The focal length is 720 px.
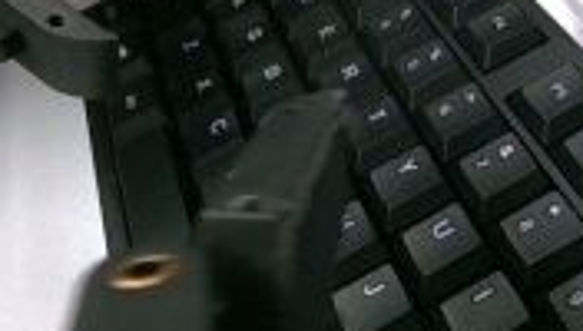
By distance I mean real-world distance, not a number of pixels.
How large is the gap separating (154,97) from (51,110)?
0.06 metres

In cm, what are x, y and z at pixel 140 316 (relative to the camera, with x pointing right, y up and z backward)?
(-1.2, -1.2, -6.6)

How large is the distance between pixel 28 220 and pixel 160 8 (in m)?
0.08

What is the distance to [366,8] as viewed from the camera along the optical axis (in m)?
0.20

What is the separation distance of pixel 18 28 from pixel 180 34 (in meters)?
0.07

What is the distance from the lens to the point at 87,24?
0.521 ft

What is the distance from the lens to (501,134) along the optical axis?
16.4cm

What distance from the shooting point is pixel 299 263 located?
0.08 meters

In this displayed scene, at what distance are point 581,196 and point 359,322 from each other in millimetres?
54

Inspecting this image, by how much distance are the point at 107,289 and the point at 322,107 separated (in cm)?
3.9

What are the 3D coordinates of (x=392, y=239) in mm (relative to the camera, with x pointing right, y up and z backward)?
(23, -17, -162)

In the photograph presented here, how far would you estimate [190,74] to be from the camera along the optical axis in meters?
0.22

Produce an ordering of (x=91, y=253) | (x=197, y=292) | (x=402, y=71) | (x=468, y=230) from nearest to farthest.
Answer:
(x=197, y=292) < (x=468, y=230) < (x=402, y=71) < (x=91, y=253)

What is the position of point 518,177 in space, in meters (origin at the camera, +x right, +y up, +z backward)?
(0.049, -0.003, -0.152)

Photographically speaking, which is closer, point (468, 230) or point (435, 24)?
point (468, 230)

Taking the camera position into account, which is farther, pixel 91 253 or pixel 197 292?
pixel 91 253

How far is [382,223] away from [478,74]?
0.151 ft

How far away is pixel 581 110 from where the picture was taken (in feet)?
0.51

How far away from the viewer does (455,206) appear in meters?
0.15

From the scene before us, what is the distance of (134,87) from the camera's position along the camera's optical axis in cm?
22.3

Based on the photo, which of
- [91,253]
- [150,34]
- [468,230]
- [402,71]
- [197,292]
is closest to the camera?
[197,292]

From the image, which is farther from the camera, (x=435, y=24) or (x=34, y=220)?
(x=34, y=220)

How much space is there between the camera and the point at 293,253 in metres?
0.07
